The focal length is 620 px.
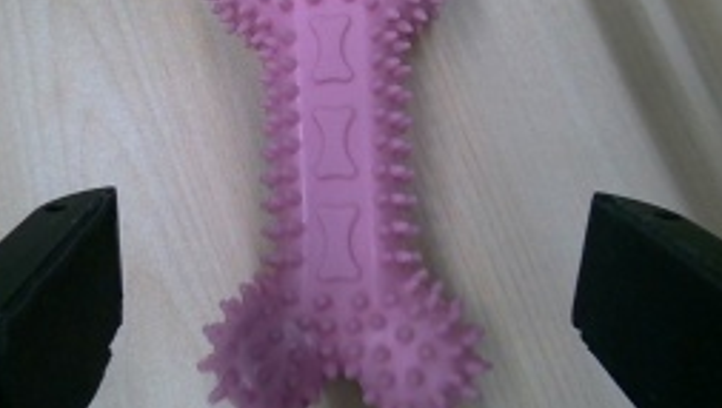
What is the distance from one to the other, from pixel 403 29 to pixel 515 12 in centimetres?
3.8

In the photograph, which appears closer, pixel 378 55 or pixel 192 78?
pixel 378 55

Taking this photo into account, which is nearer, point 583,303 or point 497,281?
point 583,303

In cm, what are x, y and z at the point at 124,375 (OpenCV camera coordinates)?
(-5.9, 4.2, 15.0)

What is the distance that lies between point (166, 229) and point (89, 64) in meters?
0.050

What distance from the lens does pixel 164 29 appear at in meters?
0.160

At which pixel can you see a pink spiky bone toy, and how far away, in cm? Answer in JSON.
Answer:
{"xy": [338, 164], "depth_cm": 12.7}

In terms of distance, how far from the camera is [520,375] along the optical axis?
0.150 metres

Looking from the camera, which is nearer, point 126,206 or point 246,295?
point 246,295

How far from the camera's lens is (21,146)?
0.512ft

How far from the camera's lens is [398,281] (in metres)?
0.126

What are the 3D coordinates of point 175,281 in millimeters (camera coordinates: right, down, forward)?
(-47, 19, 152)

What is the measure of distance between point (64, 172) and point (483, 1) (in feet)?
0.386

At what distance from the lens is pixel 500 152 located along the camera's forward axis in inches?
6.15

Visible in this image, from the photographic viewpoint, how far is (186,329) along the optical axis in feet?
0.496

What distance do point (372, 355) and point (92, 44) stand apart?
4.35 inches

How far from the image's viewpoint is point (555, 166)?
156 mm

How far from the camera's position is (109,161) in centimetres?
15.6
